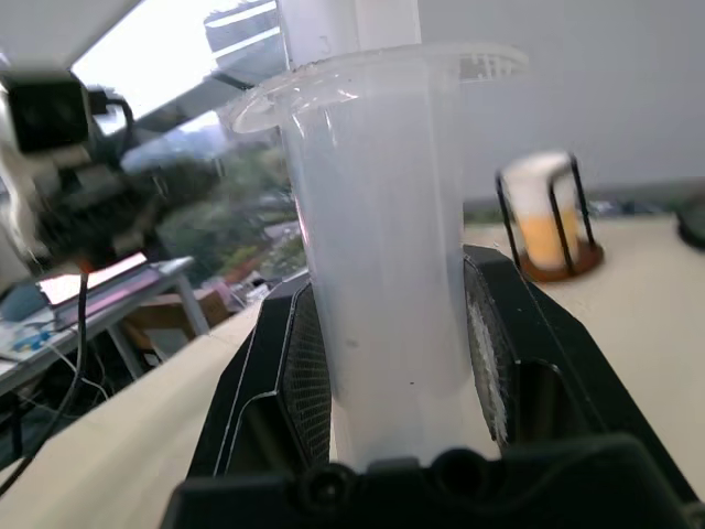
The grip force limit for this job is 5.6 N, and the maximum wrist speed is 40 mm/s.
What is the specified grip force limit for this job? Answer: The specified grip force limit is 5.6 N.
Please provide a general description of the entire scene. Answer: A black gripper holds an upright, translucent object above or near a pale work surface. A blurred container with a yellowish-orange lower part stands in a dark-framed holder in the background on the right. On the left are robotic-looking equipment, a cluttered desk and a large window with greenery outside.
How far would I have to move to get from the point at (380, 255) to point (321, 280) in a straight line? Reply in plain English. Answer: 1.3 centimetres
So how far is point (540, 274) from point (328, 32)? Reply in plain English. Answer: Approximately 47.2 centimetres.
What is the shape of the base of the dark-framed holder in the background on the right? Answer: Round and flat
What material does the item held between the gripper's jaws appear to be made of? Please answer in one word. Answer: Plastic
